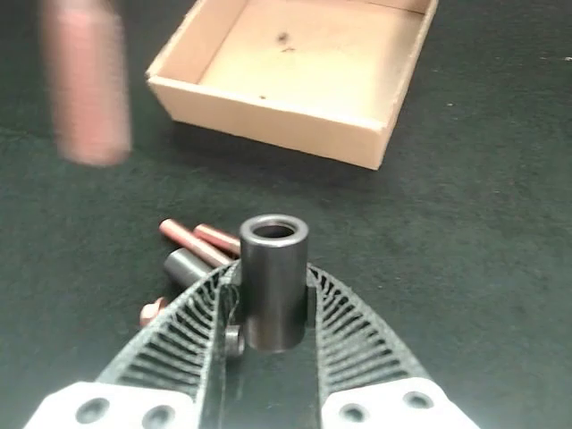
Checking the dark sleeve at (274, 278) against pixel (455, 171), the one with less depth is the dark sleeve at (274, 278).
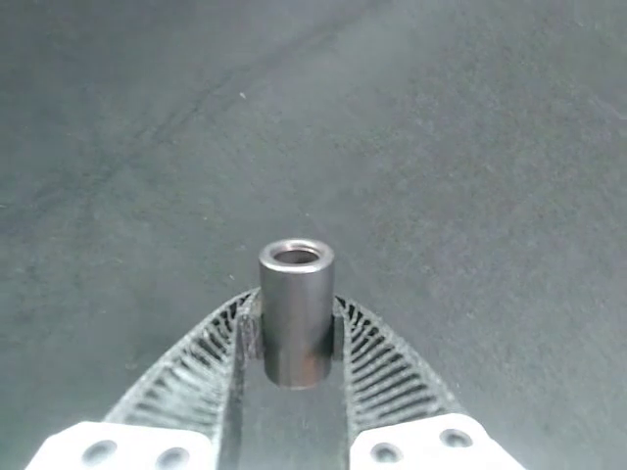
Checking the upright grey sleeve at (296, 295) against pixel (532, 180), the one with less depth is the upright grey sleeve at (296, 295).
